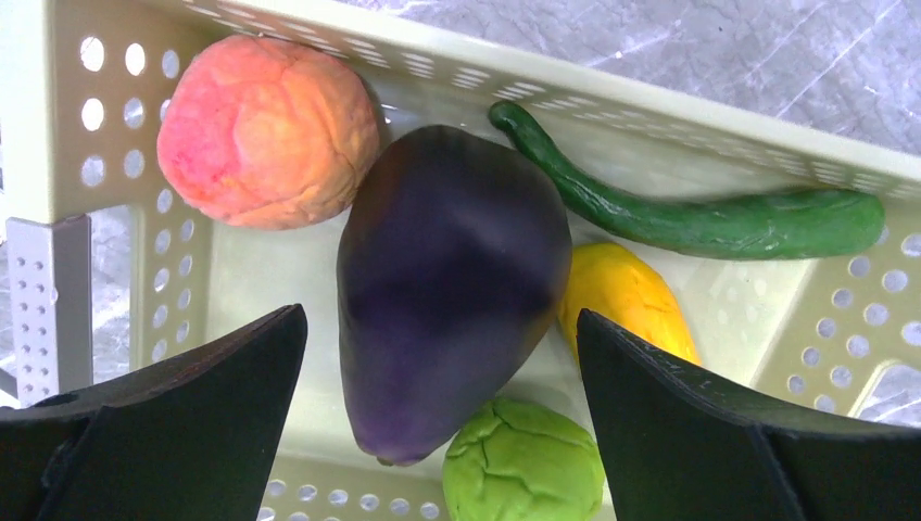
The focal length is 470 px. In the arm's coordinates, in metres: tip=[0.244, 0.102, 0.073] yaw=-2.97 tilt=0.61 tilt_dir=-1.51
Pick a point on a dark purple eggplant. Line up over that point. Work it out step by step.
Dark purple eggplant: pixel (451, 283)
Spot straight below the gripper: (440, 318)
Offset right in the picture ≈ 0.003 m
Offset up in the picture ≈ 0.016 m
Picture right, in the arm's axes = (cos(yaw), sin(yaw)) = (cos(-2.97), sin(-2.97)) = (-0.985, -0.171)
Picture up, in the arm's axes = (-sin(yaw), cos(yaw)) = (0.171, -0.985)
Move = offset right × picture right + offset up × picture up = 0.003 × (-0.985, -0.171) + 0.016 × (0.171, -0.985) = (0.000, -0.016) m
New position = tip + move = (0.244, 0.102) + (0.000, -0.016) = (0.244, 0.086) m
Length of the move = √(0.000² + (-0.016)²) = 0.016 m
Lined up before the move (within 0.02 m)? 0.016 < 0.02, so yes
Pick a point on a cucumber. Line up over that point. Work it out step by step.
Cucumber: pixel (706, 218)
Spot straight below the gripper: (440, 318)
Offset right in the picture ≈ 0.103 m
Offset up in the picture ≈ 0.027 m
Picture right, in the arm's axes = (cos(yaw), sin(yaw)) = (cos(-2.97), sin(-2.97)) = (-0.985, -0.171)
Picture up, in the arm's axes = (-sin(yaw), cos(yaw)) = (0.171, -0.985)
Move = offset right × picture right + offset up × picture up = 0.103 × (-0.985, -0.171) + 0.027 × (0.171, -0.985) = (-0.097, -0.044) m
New position = tip + move = (0.244, 0.102) + (-0.097, -0.044) = (0.147, 0.058) m
Length of the move = √((-0.097)² + (-0.044)²) = 0.107 m
Lined up before the move (within 0.02 m)? 0.107 ≥ 0.02, so no
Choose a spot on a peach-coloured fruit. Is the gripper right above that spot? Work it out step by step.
Peach-coloured fruit: pixel (266, 131)
Spot straight below the gripper: (440, 318)
Offset right in the picture ≈ -0.047 m
Offset up in the picture ≈ 0.057 m
Picture right, in the arm's axes = (cos(yaw), sin(yaw)) = (cos(-2.97), sin(-2.97)) = (-0.985, -0.171)
Picture up, in the arm's axes = (-sin(yaw), cos(yaw)) = (0.171, -0.985)
Move = offset right × picture right + offset up × picture up = -0.047 × (-0.985, -0.171) + 0.057 × (0.171, -0.985) = (0.056, -0.048) m
New position = tip + move = (0.244, 0.102) + (0.056, -0.048) = (0.300, 0.054) m
Length of the move = √(0.056² + (-0.048)²) = 0.074 m
Lined up (within 0.02 m)? 0.074 ≥ 0.02, so no
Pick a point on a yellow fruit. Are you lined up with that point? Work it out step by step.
Yellow fruit: pixel (619, 293)
Spot straight below the gripper: (440, 318)
Offset right in the picture ≈ 0.068 m
Offset up in the picture ≈ -0.001 m
Picture right, in the arm's axes = (cos(yaw), sin(yaw)) = (cos(-2.97), sin(-2.97)) = (-0.985, -0.171)
Picture up, in the arm's axes = (-sin(yaw), cos(yaw)) = (0.171, -0.985)
Move = offset right × picture right + offset up × picture up = 0.068 × (-0.985, -0.171) + (-0.001) × (0.171, -0.985) = (-0.067, -0.011) m
New position = tip + move = (0.244, 0.102) + (-0.067, -0.011) = (0.177, 0.091) m
Length of the move = √((-0.067)² + (-0.011)²) = 0.068 m
Lined up (within 0.02 m)? 0.068 ≥ 0.02, so no
